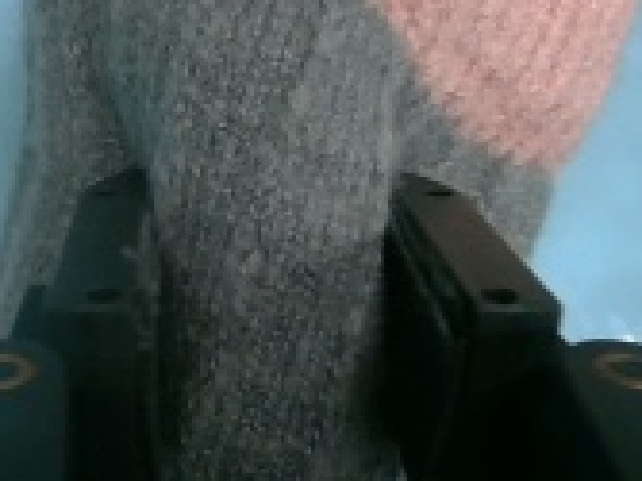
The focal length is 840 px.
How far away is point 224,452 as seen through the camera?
86 millimetres

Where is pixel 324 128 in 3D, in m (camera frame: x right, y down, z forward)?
(0.000, -0.012, 0.093)

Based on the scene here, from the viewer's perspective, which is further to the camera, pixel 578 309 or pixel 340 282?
pixel 578 309

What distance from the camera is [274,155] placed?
91 millimetres

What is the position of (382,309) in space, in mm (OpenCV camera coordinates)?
(6, 8, 93)

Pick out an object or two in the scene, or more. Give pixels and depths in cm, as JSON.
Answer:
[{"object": "sock", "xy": [278, 182], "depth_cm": 9.0}]

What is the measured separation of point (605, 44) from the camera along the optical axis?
4.57 inches

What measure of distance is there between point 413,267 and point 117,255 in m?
0.03

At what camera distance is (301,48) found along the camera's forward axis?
9.5 cm

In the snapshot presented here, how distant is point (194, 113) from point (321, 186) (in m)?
0.02

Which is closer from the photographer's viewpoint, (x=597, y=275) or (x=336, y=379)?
(x=336, y=379)

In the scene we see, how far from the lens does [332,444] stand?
8.9cm

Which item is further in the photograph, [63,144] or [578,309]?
[578,309]

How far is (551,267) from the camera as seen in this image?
16.0 centimetres

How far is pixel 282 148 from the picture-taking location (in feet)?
0.30

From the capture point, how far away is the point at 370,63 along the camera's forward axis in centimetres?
9.8

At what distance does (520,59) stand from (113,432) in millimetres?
69
